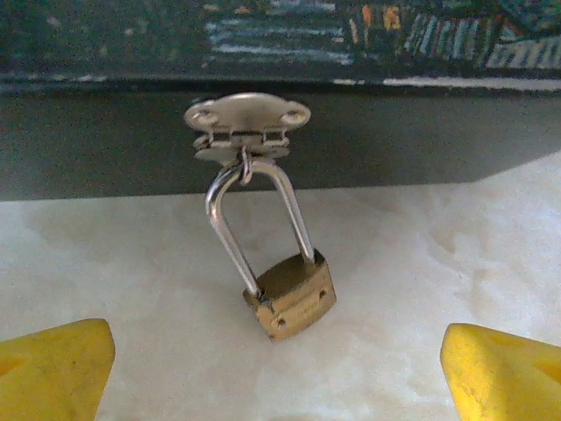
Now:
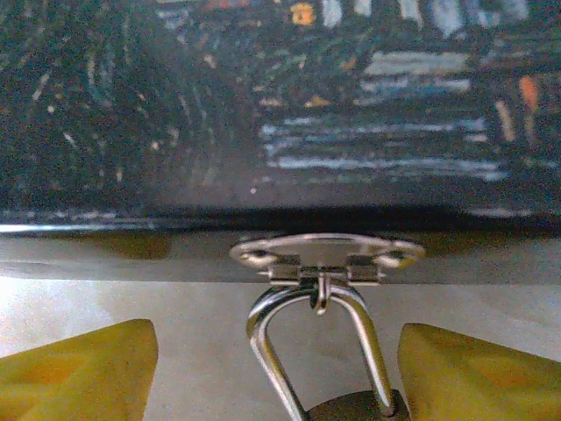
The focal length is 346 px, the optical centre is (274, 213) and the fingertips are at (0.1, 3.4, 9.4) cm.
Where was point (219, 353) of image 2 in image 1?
[151, 256]
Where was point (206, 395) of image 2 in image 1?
[142, 289]
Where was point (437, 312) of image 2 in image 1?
[328, 208]
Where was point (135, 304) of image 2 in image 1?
[64, 223]
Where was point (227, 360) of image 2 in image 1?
[159, 262]
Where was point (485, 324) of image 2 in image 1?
[362, 215]
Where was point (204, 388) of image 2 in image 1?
[140, 284]
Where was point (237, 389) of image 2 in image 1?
[170, 282]
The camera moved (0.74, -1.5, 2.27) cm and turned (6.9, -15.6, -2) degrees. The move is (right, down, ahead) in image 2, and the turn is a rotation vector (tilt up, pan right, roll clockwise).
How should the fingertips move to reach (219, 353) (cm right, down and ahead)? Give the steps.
Match in image 1: (151, 256)
Lens distortion: small
Corrected for the turn = (151, 256) rotated by (-6.9, 15.6, 2) degrees = (247, 293)
Parallax in y = 293 - 353 = -60 px
Pixels from centre = 293 - 213 = 80 px
Depth = (focal length * move down - pixels from centre * move ahead) / parallax = (346 * (-1.5) - 80 * 2.27) / (-60) = (-519 - 181.6) / (-60) = -700.6 / (-60) = 11.7 cm
Right of the camera = (x - centre x) * depth / focal length = (219 - 274) * 11.7 / 346 = -1.9 cm
Down from the camera = (y - centre y) * depth / focal length = (353 - 213) * 11.7 / 346 = 4.7 cm
Offset = (right, down, depth) - fingertips = (-1.9, 4.7, 11.7) - (0.1, 3.4, 9.4) = (-2.0, 1.3, 2.3) cm
Would the fingertips close on that exact spot? no
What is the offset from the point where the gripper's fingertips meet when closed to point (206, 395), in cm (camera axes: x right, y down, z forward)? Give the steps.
Match in image 1: (142, 289)
Lens distortion: small
Corrected for the turn = (142, 289) rotated by (-6.9, 15.6, 2) degrees = (236, 325)
Parallax in y = 325 - 395 = -70 px
Pixels from centre = 325 - 213 = 112 px
Depth = (focal length * move down - pixels from centre * move ahead) / parallax = (346 * (-1.5) - 112 * 2.27) / (-70) = (-519 - 254.24) / (-70) = -773.24 / (-70) = 11.0 cm
Right of the camera = (x - centre x) * depth / focal length = (206 - 274) * 11.0 / 346 = -2.2 cm
Down from the camera = (y - centre y) * depth / focal length = (395 - 213) * 11.0 / 346 = 5.8 cm
Offset = (right, down, depth) - fingertips = (-2.2, 5.8, 11.0) - (0.1, 3.4, 9.4) = (-2.3, 2.4, 1.6) cm
Would the fingertips close on that exact spot? no
